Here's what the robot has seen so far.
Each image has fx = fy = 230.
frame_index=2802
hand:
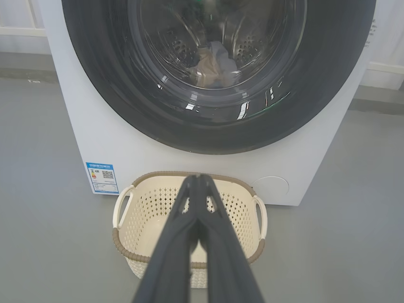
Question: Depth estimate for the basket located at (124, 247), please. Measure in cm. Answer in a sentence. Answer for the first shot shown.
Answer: The basket located at (124, 247) sits about 43.3 cm away.

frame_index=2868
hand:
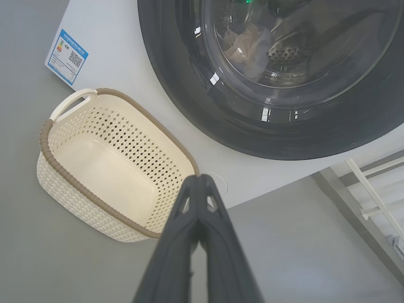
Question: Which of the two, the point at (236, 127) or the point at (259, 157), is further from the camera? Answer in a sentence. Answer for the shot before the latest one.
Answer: The point at (259, 157) is further away.

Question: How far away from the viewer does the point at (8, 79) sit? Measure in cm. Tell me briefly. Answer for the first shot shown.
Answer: 102.7 cm from the camera.

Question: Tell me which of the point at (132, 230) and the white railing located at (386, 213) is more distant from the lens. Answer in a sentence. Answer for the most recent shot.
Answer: The white railing located at (386, 213) is deeper.

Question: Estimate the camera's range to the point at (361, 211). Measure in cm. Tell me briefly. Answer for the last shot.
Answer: About 138.0 cm.

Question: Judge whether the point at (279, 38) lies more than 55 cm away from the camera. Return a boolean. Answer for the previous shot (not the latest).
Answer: false

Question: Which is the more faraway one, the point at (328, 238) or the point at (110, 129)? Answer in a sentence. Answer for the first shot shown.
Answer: My answer is the point at (328, 238).

